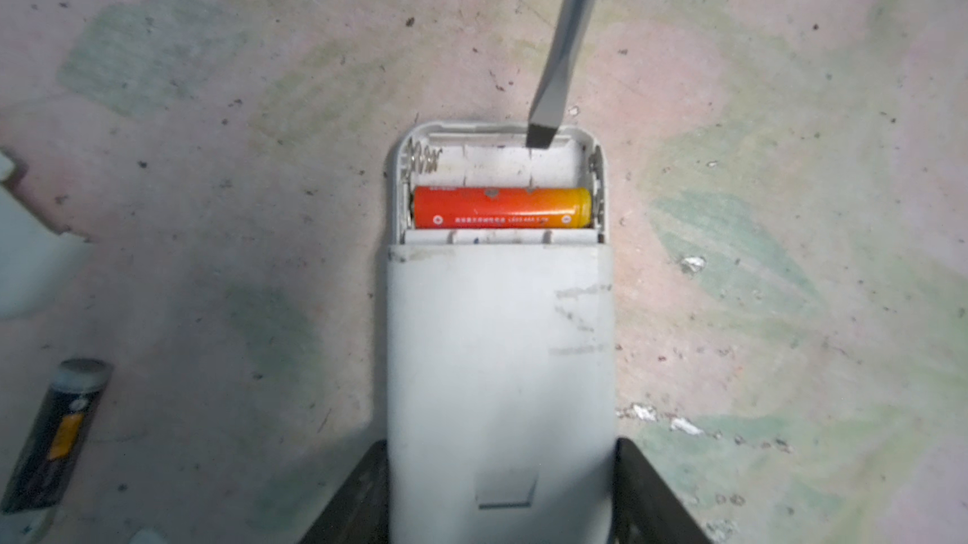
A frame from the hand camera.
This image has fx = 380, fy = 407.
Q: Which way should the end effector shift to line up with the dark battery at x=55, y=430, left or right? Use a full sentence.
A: Compared with the jaws, the dark battery at x=55, y=430 is off to the left.
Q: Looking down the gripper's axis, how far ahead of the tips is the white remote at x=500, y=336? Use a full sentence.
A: Looking down the gripper's axis, the fingertips are behind the white remote at x=500, y=336 by 0.006 meters.
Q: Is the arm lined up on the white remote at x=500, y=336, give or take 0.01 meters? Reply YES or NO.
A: NO.
